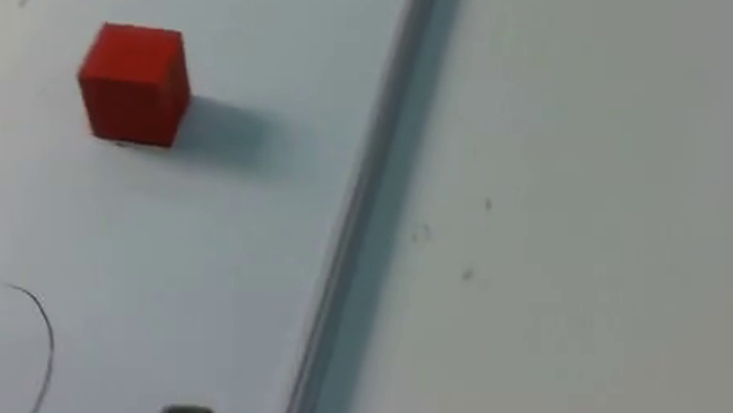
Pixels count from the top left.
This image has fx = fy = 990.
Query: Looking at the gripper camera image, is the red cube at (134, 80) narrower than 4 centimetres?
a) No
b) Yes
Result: a) No
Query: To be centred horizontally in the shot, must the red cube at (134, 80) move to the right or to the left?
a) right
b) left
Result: a) right
